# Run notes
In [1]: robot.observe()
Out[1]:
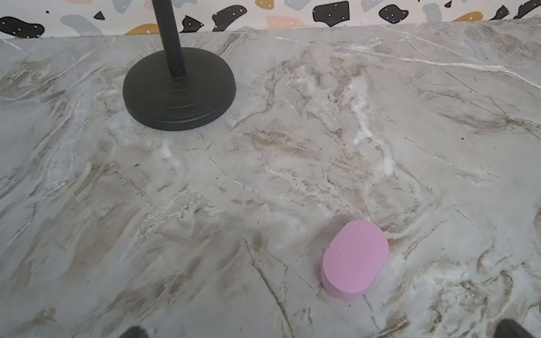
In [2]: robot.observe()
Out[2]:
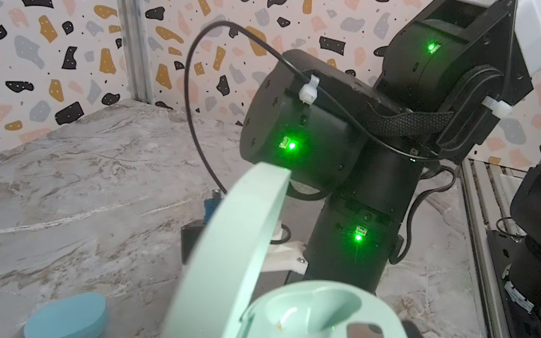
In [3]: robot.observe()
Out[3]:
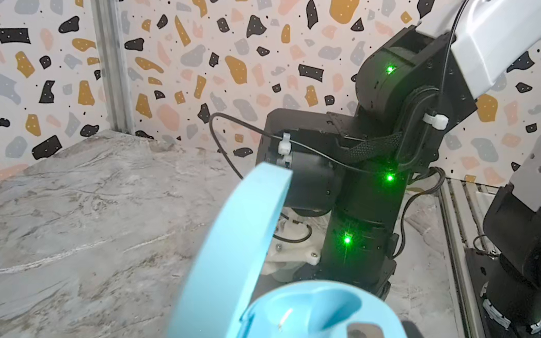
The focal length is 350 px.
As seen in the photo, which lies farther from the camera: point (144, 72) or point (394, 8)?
point (144, 72)
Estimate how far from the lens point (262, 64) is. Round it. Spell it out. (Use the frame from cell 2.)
seventy-two centimetres
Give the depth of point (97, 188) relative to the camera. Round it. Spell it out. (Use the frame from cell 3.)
sixty-two centimetres
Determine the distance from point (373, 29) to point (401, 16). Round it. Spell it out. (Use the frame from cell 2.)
five centimetres
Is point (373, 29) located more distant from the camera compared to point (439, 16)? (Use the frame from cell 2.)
yes
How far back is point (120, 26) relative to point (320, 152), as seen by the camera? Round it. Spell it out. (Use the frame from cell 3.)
fifty-two centimetres
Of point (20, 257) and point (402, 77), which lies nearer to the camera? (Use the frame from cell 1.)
point (20, 257)
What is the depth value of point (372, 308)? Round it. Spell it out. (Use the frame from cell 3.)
eight centimetres
